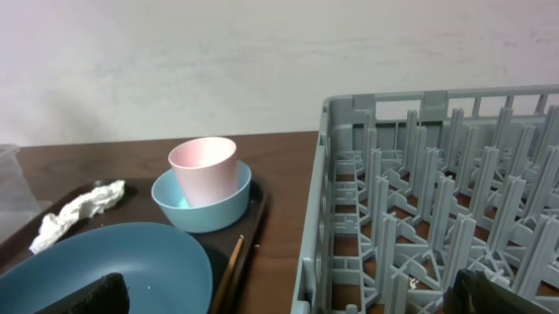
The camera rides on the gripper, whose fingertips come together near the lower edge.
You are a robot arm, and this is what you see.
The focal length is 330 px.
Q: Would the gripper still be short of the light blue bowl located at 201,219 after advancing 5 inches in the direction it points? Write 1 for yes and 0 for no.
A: 1
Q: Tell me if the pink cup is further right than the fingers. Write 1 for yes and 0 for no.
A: 0
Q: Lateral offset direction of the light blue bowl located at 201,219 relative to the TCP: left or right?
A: Going by the photo, left.
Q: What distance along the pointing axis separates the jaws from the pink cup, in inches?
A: Approx. 9.7 inches.
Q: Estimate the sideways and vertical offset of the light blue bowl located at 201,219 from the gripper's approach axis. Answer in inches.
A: Move 3.6 inches to the left and 4.6 inches down.
